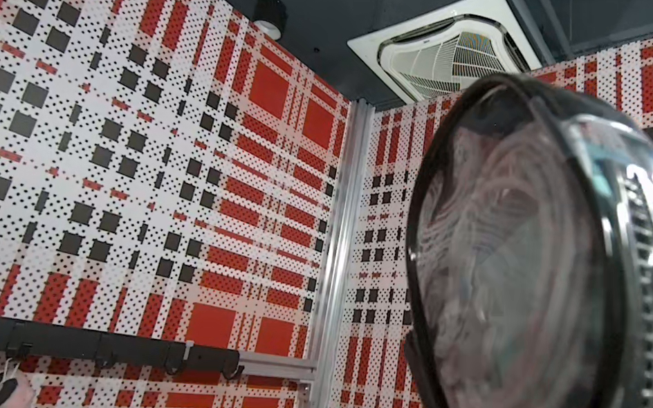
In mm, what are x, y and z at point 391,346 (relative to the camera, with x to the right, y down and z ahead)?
(110, 216, 745)

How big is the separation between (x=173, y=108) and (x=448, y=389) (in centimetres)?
65.0

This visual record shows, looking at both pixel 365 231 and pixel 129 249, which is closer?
pixel 129 249

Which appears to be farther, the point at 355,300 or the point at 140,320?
the point at 355,300

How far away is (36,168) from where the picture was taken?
1.921 ft

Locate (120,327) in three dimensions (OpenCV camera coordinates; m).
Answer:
(-0.241, 0.142, 0.632)

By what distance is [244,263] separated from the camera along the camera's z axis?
0.758 m

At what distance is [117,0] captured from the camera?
0.660m

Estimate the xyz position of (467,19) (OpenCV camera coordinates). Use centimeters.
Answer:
(74.3, -89.3, 232.7)

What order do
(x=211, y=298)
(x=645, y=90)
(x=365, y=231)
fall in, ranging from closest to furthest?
(x=645, y=90) → (x=211, y=298) → (x=365, y=231)

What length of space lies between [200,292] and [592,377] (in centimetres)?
67.8

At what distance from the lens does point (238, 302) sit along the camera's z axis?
74.6 cm

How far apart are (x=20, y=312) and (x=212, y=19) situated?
1.435ft

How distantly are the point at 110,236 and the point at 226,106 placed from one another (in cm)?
24.2

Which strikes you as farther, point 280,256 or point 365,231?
point 365,231

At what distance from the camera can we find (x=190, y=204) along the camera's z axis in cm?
70.5

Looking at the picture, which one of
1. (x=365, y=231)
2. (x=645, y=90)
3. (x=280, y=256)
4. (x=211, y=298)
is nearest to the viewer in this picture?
(x=645, y=90)

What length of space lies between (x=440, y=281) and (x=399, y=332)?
2.142 ft

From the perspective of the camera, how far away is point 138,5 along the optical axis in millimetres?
678

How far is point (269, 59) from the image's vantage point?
0.826 meters

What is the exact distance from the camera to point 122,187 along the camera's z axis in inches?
25.41

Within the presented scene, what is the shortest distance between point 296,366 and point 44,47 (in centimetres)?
51.6

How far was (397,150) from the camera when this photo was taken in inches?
34.47
